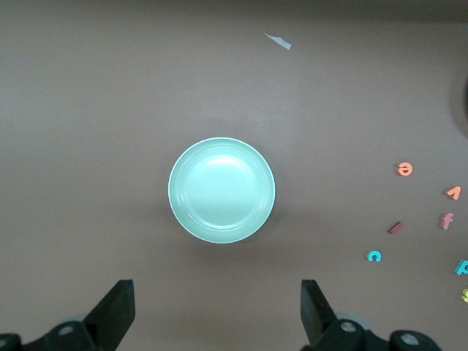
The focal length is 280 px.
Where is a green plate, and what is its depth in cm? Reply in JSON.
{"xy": [221, 180], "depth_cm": 53.9}
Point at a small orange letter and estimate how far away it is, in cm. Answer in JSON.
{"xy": [405, 168], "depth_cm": 53.1}
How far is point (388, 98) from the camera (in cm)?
52.7
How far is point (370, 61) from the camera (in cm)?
52.3
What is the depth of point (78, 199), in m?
0.55
